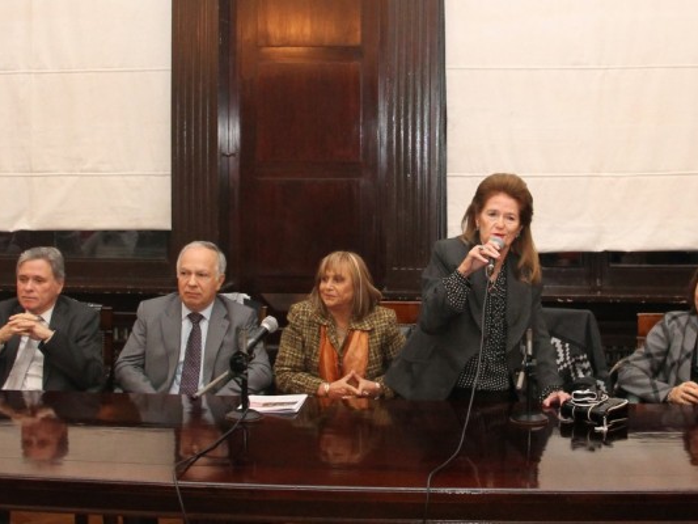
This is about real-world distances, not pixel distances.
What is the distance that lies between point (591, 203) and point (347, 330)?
68.8 inches

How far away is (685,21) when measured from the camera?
522 cm

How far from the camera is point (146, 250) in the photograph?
5.84 m

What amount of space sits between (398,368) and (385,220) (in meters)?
1.92

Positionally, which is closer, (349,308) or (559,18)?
(349,308)

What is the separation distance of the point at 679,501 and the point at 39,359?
2625 millimetres

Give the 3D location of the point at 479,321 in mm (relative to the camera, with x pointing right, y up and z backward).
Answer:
(417, -190, -3508)

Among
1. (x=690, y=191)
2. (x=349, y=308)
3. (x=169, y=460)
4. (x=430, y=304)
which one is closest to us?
(x=169, y=460)

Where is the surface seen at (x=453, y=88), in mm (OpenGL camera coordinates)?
(510, 845, -5369)

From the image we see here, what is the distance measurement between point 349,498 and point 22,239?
13.1 feet

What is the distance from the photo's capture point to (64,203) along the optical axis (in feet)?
19.1

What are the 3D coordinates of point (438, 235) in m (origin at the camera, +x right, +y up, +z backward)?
(0.44, 0.13, -5.41)

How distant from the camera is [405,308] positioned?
447 centimetres

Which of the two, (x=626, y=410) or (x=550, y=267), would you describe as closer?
(x=626, y=410)

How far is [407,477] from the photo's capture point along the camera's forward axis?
2554 millimetres

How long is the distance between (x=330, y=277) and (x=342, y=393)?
450 mm

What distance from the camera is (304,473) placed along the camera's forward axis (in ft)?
8.53

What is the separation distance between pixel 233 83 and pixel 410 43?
0.96 meters

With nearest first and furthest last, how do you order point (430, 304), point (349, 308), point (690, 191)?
point (430, 304), point (349, 308), point (690, 191)

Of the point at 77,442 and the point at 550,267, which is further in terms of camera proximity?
the point at 550,267

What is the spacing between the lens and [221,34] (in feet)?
18.4

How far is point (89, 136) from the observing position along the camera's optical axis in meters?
5.74

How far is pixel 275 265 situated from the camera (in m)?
5.71
